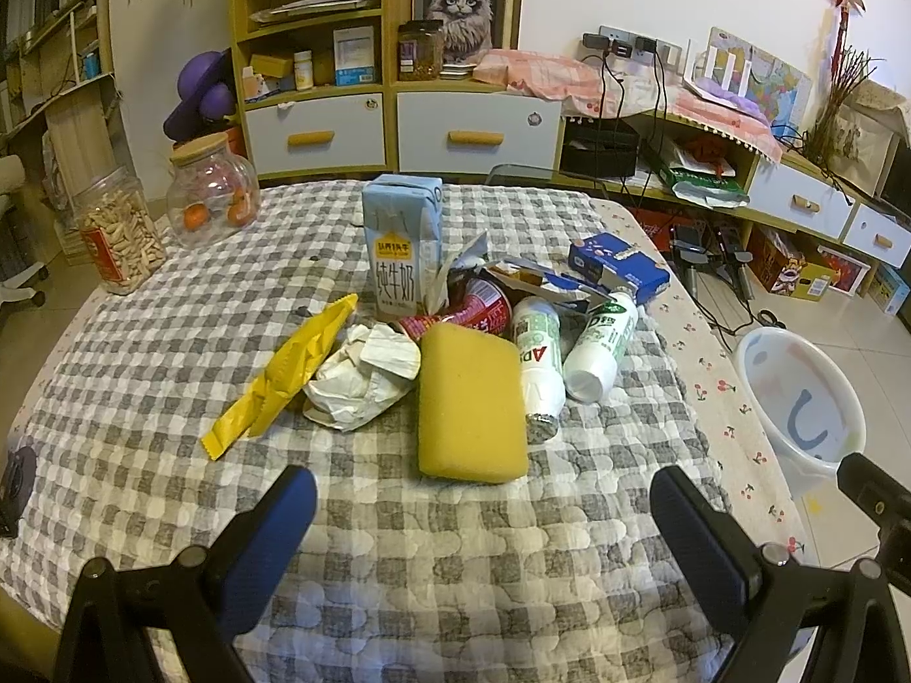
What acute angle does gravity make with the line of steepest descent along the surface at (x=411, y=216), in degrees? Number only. 6
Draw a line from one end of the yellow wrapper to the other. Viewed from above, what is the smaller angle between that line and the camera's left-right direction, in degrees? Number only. 50
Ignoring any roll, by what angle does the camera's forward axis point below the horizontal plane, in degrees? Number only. 44
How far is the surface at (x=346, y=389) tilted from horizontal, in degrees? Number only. 59
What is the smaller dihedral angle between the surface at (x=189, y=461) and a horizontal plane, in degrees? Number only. 0
